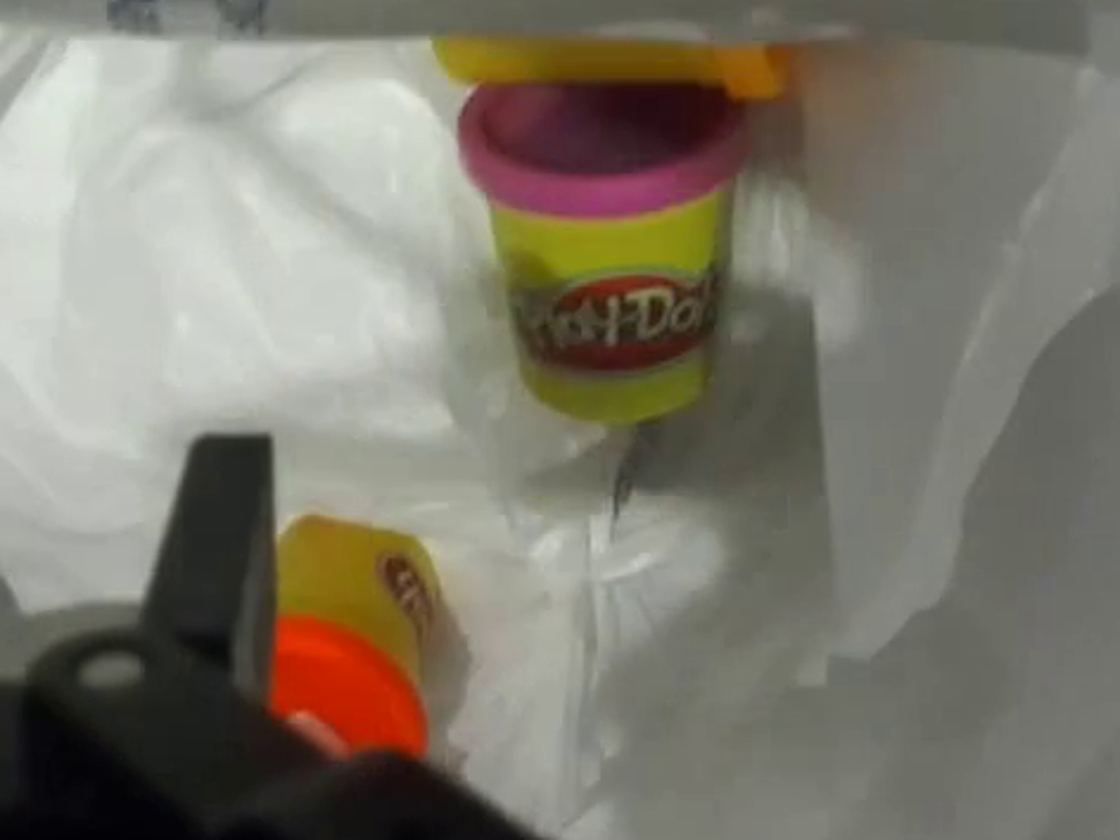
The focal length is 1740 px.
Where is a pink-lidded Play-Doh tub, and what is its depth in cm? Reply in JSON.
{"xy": [606, 162], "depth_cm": 28.4}
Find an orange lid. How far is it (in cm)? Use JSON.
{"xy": [342, 684], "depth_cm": 33.7}
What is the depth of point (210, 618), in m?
0.125
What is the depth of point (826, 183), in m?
0.305
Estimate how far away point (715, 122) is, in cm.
29.0
